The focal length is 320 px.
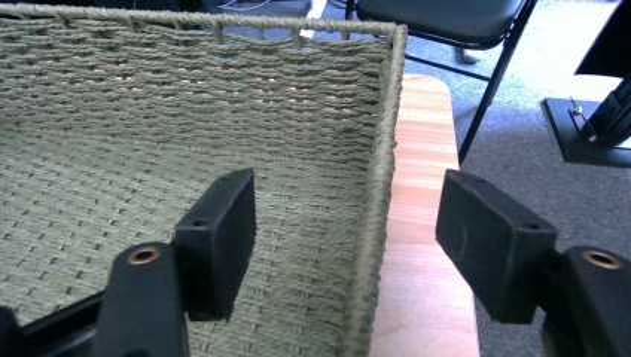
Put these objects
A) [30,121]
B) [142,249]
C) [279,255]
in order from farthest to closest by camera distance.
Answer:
[30,121] > [279,255] > [142,249]

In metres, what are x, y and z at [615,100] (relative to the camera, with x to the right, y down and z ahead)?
(0.968, -0.251, 1.037)

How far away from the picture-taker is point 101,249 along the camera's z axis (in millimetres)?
224

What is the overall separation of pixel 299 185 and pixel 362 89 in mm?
86

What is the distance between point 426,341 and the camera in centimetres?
18.2

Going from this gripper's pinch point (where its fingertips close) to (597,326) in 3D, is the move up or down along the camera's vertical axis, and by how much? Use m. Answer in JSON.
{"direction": "down", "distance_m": 0.017}

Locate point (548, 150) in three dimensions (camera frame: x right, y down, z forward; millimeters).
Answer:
(794, -93, 1092)

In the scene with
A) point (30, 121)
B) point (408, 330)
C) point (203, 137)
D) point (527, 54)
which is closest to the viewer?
point (408, 330)

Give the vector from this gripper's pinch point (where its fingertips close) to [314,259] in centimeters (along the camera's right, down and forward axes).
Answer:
(-0.9, 4.6, 9.8)

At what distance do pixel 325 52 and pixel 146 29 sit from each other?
112mm

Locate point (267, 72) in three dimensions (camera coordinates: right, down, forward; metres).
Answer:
(-0.030, -0.067, 0.204)

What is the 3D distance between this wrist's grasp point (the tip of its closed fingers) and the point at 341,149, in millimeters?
133

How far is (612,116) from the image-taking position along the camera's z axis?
104.3 centimetres

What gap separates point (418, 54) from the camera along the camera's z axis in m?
1.396

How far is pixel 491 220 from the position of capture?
0.080m

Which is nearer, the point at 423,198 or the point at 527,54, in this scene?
the point at 423,198

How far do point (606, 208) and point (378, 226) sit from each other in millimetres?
1201

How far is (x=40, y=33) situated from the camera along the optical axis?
218 millimetres

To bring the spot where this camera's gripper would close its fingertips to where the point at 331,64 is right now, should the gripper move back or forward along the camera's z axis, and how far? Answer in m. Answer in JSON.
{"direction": "forward", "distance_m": 0.078}

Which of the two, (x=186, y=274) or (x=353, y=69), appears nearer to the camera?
(x=186, y=274)

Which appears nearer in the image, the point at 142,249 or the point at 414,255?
the point at 142,249

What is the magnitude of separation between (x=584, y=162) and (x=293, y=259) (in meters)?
1.228

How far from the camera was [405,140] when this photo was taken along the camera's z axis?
282 mm

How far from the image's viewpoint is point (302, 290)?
0.198 metres

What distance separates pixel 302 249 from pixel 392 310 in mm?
67

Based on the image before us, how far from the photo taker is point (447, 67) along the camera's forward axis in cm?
124.4
